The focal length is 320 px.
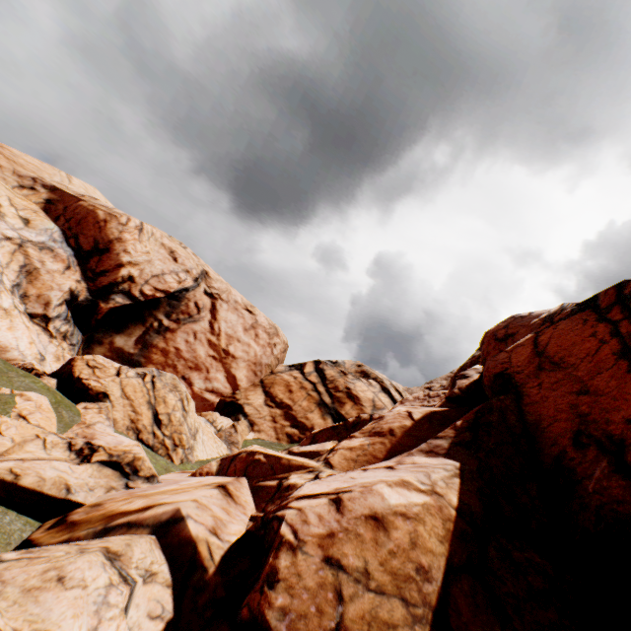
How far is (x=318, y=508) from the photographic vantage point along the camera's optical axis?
701cm

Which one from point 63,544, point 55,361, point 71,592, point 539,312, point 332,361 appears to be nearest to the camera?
point 71,592

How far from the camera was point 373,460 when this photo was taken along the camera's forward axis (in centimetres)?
1297

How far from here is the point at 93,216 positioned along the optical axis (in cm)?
2753

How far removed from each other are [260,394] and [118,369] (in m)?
17.2

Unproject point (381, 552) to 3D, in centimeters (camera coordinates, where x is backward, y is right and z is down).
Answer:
(-629, 131, 472)

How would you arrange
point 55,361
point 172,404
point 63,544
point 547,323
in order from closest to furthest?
point 63,544
point 547,323
point 172,404
point 55,361

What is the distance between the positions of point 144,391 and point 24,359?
8061mm

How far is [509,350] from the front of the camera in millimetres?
14617

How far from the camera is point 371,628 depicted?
5285 millimetres

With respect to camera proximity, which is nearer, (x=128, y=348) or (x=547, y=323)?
(x=547, y=323)

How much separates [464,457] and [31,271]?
97.1 feet

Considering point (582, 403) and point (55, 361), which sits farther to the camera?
point (55, 361)

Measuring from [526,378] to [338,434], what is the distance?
9.50 meters

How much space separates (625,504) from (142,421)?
20.9 meters

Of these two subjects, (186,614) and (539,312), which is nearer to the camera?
(186,614)

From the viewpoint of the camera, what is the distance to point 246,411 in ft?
106

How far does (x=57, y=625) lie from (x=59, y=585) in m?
0.78

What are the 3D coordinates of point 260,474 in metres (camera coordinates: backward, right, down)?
(-13.26, -2.30, 6.69)

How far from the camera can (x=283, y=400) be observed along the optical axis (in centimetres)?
3472

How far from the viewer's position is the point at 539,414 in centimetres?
1148

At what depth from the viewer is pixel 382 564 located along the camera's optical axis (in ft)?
20.0

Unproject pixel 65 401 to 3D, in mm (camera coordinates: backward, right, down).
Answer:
(-15805, -12520, 4322)
